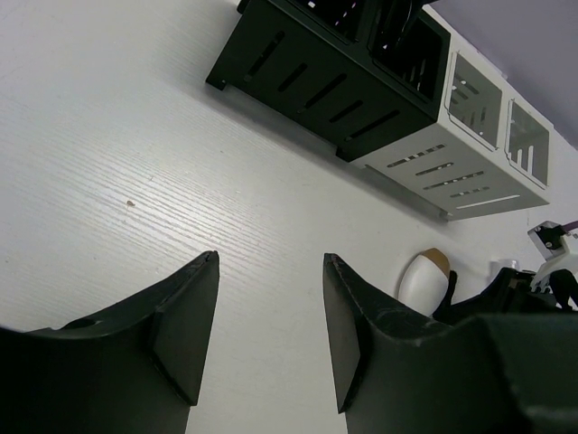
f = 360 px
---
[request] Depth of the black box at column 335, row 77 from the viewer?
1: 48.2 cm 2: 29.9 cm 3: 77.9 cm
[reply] 2
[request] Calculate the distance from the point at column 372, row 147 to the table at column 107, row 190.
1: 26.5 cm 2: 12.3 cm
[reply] 1
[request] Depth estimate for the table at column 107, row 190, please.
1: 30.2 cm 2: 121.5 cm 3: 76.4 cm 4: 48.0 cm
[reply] 1
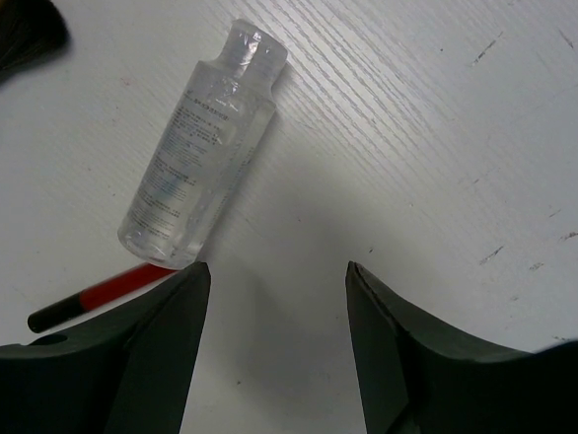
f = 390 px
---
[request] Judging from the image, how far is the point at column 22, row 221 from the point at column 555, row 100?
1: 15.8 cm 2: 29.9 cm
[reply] 2
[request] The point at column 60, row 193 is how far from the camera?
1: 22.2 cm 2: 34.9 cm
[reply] 1
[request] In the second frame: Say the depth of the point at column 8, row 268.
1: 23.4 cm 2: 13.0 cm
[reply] 1
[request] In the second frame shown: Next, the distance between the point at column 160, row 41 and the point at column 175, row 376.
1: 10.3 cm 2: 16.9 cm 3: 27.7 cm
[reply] 2
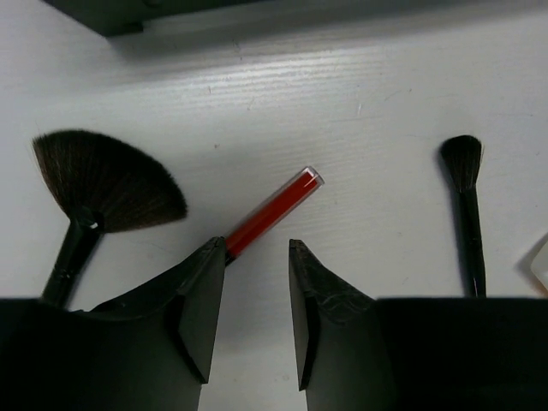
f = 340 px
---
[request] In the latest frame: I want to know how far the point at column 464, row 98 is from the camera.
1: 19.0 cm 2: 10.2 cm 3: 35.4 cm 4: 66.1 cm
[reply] 1
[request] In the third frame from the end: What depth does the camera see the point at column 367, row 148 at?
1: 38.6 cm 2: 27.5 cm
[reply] 1
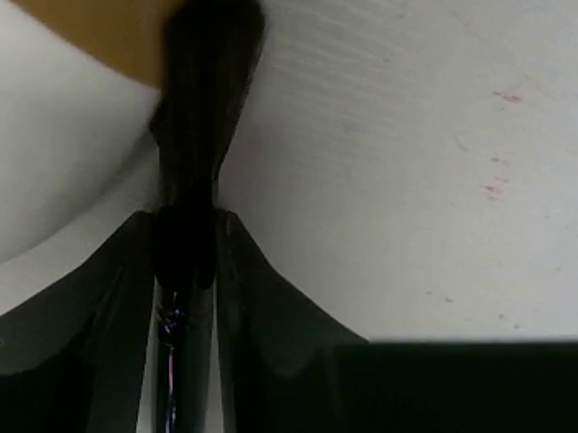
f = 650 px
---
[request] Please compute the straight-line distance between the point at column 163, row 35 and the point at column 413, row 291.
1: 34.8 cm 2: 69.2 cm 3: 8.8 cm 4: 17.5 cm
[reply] 3
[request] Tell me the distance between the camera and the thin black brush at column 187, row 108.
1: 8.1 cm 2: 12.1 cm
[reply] 2
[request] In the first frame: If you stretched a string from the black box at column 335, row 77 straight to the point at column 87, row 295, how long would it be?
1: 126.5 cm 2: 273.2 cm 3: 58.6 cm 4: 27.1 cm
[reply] 4
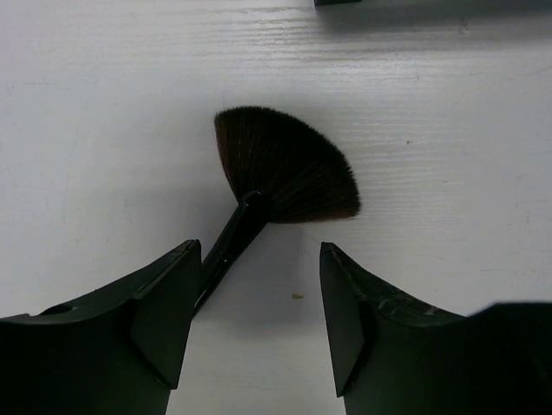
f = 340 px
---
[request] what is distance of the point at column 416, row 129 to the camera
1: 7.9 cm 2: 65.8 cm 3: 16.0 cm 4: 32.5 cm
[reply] 3
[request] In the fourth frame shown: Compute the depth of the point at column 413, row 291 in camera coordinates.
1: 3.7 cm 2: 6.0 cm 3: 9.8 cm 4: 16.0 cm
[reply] 4
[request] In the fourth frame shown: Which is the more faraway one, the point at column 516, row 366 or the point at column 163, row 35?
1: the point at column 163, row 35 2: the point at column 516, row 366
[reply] 1
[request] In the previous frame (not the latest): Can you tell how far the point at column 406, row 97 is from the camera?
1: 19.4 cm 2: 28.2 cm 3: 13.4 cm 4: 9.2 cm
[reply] 3
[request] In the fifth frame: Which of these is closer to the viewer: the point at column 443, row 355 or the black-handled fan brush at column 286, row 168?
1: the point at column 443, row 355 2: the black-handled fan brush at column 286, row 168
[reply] 1
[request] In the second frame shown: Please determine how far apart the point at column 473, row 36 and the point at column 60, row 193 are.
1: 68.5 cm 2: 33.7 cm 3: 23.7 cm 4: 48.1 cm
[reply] 3
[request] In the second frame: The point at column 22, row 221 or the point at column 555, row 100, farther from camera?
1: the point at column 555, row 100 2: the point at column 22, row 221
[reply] 2
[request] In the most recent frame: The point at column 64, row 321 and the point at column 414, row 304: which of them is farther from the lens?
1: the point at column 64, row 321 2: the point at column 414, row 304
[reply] 2
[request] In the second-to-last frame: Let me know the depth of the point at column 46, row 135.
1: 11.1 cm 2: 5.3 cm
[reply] 1
